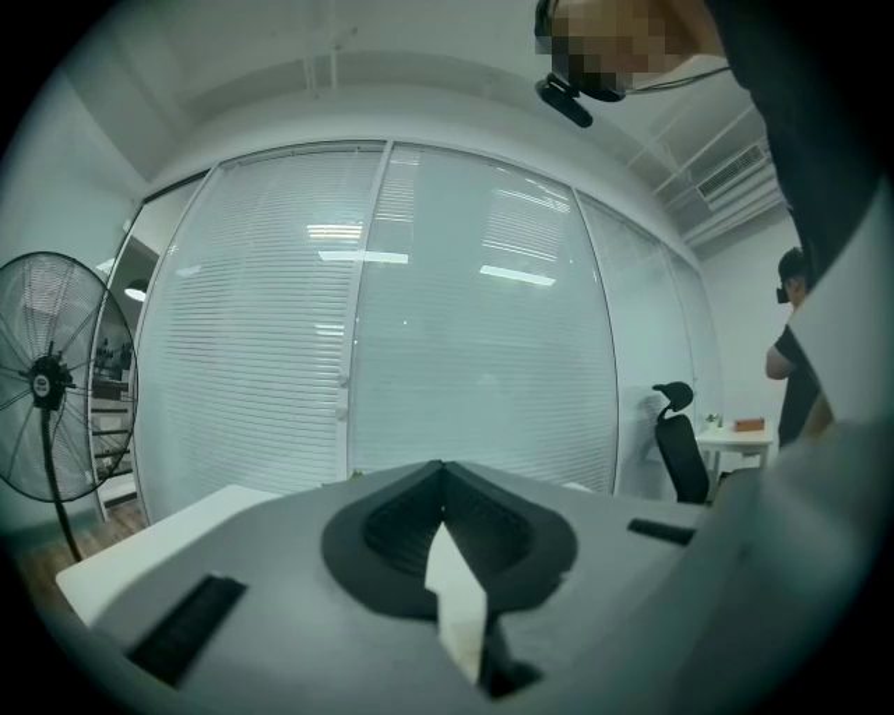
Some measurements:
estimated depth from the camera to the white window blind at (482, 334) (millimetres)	679
